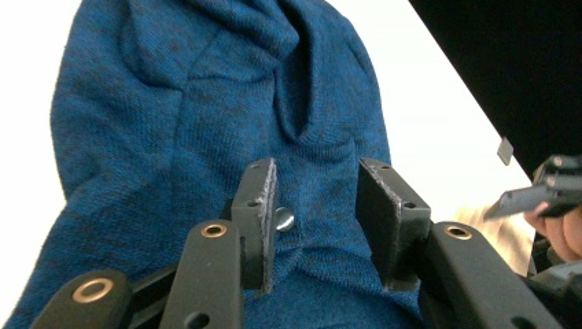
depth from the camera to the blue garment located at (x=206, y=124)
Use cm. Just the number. 16
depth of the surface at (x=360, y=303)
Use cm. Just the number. 17
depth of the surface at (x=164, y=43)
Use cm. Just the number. 17
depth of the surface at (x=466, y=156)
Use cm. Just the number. 32
